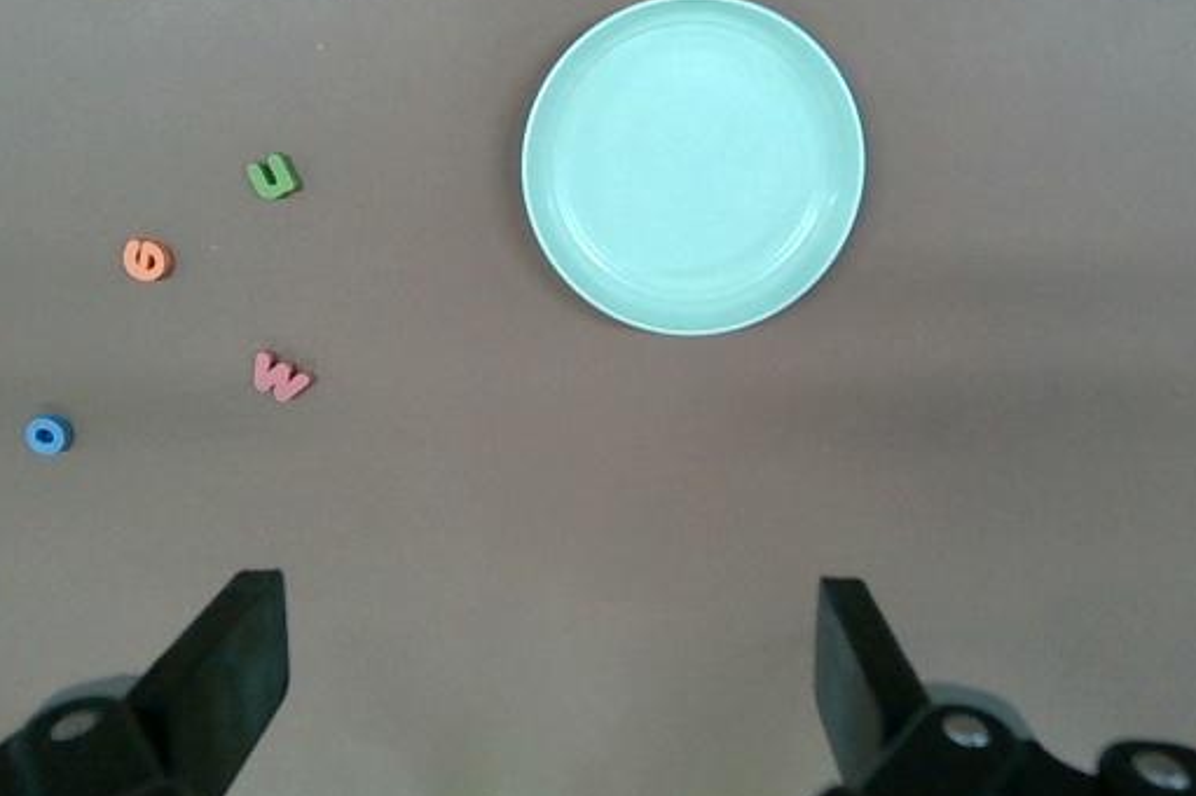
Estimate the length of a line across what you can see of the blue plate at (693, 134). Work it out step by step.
Physical span ~ 19.8 cm
Edges: (523, 165), (864, 165)
Span in the image = 864 - 523 = 341 px
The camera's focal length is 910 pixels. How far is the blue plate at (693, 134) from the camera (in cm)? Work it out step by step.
Distance = focal length * physical span / span in the image = 910 * 19.8 / 341 = 52.8 cm
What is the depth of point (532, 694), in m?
0.628
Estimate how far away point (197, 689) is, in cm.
11.8
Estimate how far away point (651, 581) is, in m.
0.608
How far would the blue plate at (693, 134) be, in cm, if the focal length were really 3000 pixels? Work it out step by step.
Distance = focal length * physical span / span in the image = 3000 * 19.8 / 341 = 174.2 cm
